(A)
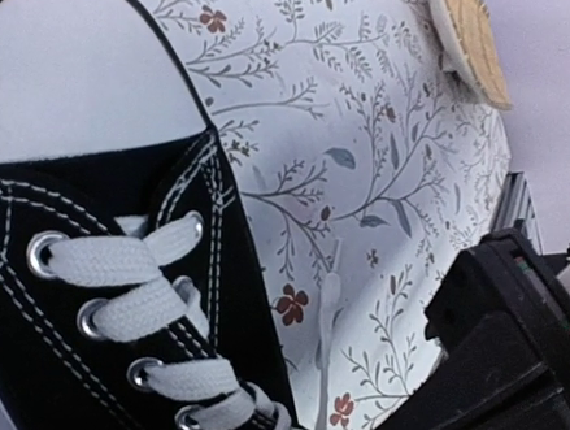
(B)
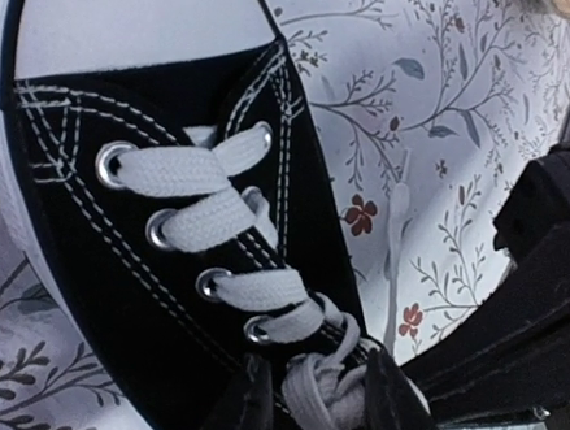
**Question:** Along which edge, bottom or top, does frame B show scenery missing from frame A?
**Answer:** bottom

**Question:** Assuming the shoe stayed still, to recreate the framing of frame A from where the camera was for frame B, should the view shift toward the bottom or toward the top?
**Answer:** toward the top

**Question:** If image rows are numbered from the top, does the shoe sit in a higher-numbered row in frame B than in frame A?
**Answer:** no

